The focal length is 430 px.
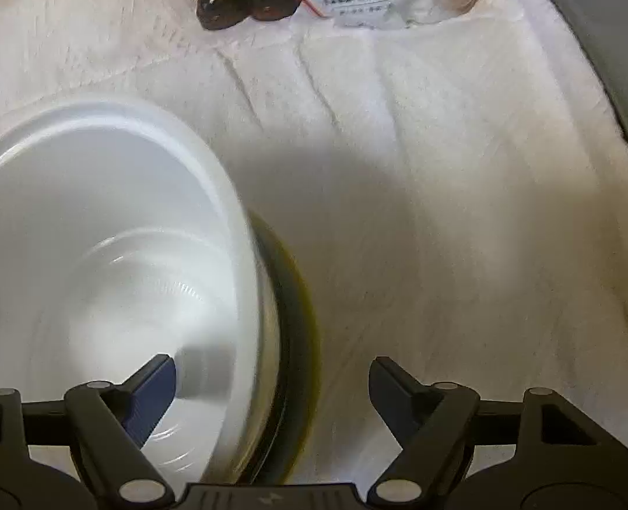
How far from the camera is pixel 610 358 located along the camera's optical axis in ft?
0.52

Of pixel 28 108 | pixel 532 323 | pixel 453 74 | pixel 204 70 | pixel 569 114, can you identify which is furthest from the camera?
pixel 28 108

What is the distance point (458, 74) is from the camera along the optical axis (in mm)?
248

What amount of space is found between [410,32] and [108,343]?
0.885 ft

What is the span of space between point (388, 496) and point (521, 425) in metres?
0.04

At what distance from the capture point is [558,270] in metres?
0.18

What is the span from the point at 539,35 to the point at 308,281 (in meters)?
0.23

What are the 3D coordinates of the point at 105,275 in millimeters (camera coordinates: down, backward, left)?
(7, -139, 72)

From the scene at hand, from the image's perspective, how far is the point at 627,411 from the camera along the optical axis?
0.14m

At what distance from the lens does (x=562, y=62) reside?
8.25 inches

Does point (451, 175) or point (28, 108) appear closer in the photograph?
point (451, 175)

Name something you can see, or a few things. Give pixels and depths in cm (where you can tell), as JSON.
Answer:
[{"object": "dark outer bowl", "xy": [295, 333]}, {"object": "white bowl", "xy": [79, 268], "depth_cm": 13.4}]

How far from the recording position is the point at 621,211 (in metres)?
0.17

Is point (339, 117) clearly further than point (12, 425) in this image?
Yes

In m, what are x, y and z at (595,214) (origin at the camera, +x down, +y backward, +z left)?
(-0.021, -0.190, -0.147)

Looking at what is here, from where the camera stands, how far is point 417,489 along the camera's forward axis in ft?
0.18

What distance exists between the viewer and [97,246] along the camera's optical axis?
0.14m

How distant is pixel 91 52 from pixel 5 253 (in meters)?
0.30
